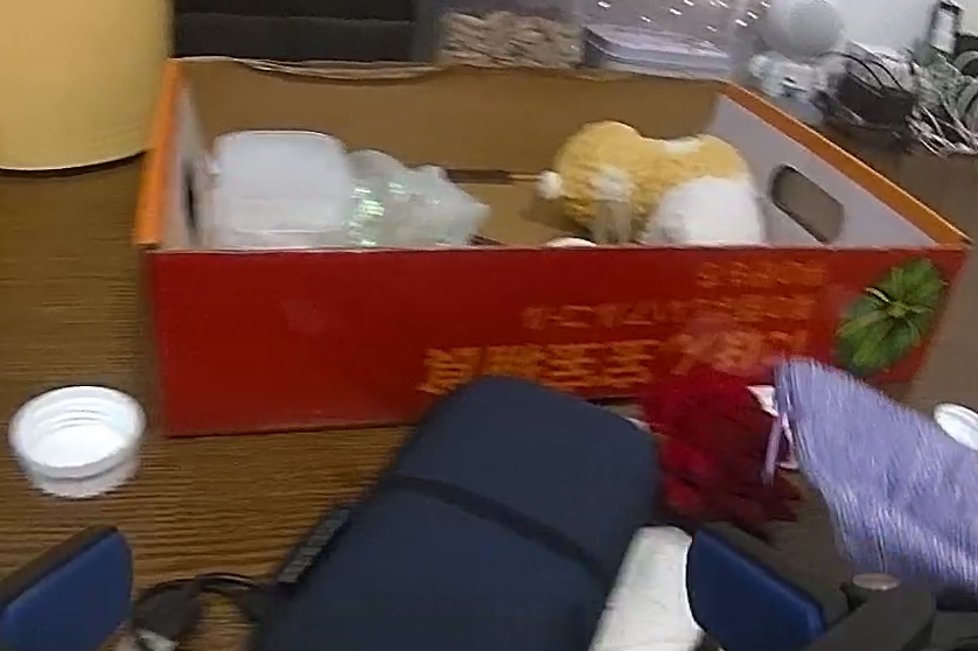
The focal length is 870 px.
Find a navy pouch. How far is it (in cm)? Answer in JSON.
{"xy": [432, 639], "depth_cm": 18.1}
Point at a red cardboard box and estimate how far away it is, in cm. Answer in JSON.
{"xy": [271, 340], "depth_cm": 27.0}
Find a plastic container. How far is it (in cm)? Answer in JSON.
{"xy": [497, 2], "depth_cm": 58.9}
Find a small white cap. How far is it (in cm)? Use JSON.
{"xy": [76, 440], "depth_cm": 25.5}
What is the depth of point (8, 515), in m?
0.246
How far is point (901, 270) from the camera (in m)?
0.311
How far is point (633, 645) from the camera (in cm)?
20.9
